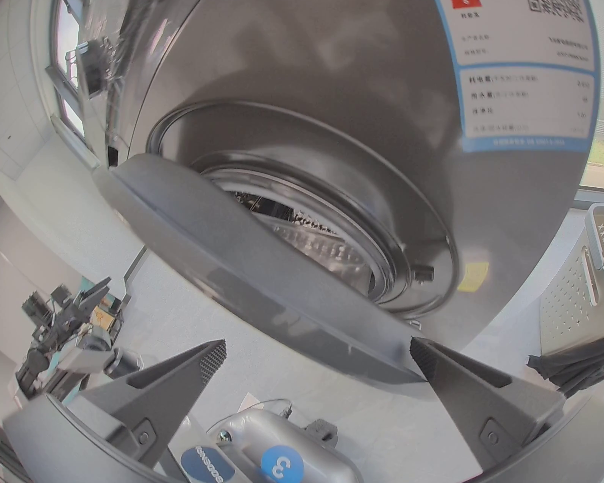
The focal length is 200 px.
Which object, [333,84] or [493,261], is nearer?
[333,84]

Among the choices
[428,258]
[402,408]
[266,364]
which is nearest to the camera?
[428,258]

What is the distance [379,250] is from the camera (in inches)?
6.54

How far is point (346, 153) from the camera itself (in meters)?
0.095

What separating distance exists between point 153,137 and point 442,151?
0.217 meters

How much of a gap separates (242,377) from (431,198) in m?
0.866

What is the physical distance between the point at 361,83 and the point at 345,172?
0.053 m

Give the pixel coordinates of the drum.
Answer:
(320, 236)

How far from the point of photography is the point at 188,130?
12.7 cm

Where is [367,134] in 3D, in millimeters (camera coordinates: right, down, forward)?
(29, -48, 79)

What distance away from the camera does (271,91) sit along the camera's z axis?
7.7 cm

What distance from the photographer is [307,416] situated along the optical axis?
479mm

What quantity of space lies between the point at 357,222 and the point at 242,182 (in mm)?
100

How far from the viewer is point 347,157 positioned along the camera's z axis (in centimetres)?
9.8

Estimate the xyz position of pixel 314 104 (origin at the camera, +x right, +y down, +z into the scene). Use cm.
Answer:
(0.5, -6.0, 7.6)

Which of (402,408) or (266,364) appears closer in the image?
(402,408)

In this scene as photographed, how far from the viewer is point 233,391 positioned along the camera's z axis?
0.648 meters

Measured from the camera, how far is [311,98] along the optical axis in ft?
0.244
